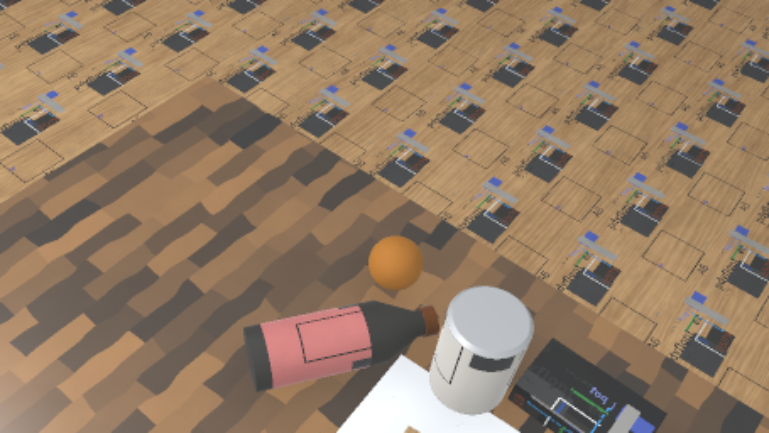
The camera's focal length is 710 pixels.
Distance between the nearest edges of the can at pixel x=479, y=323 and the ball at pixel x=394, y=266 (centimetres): 7.3
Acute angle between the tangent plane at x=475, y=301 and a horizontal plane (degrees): 0
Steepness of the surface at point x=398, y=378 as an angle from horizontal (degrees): 0
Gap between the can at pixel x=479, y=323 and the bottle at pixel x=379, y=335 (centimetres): 1.0
